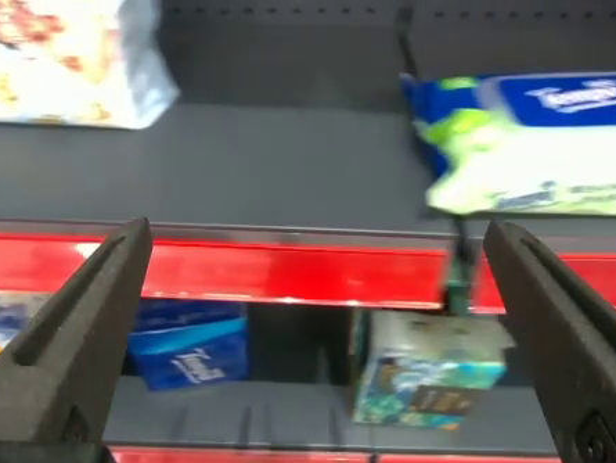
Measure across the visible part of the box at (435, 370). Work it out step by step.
Actual size ~ 14.2 cm
Edge pixels: (364, 365), (500, 375)
Size in pixels = sqrt((500 - 364)**2 + (375 - 365)**2) = 136 px
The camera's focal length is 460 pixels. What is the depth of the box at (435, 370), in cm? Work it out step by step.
Distance from the camera = focal length * actual size / size in pixels = 460 * 14.2 / 136 = 48.0 cm
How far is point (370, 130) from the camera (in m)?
0.354
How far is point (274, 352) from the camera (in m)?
0.688
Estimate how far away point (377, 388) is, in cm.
52.7
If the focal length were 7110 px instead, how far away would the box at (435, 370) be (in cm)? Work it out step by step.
Distance from the camera = focal length * actual size / size in pixels = 7110 * 14.2 / 136 = 742.4 cm
